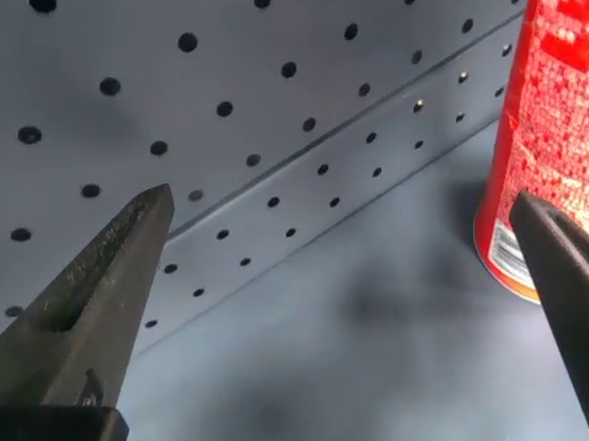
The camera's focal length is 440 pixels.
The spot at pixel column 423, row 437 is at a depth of 6.0 inches.
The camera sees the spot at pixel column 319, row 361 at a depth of 6.9 inches.
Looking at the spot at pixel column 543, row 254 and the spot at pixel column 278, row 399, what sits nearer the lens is the spot at pixel column 543, row 254.
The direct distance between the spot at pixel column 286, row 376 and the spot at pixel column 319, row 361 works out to 0.6 inches.
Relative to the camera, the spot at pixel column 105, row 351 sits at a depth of 3.4 inches.
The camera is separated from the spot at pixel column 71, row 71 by 4.4 inches.
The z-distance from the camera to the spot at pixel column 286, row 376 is 6.9 inches.
